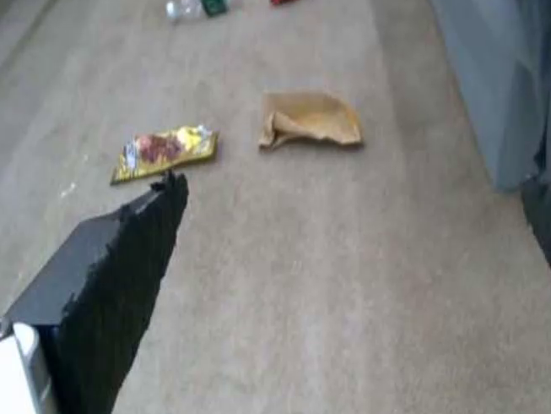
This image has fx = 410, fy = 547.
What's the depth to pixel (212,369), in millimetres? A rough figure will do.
around 537 mm
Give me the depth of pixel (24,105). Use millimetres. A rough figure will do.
around 1021 mm
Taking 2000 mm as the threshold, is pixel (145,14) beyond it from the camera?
nope
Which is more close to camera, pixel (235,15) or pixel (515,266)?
pixel (515,266)
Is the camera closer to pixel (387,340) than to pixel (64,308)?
nope
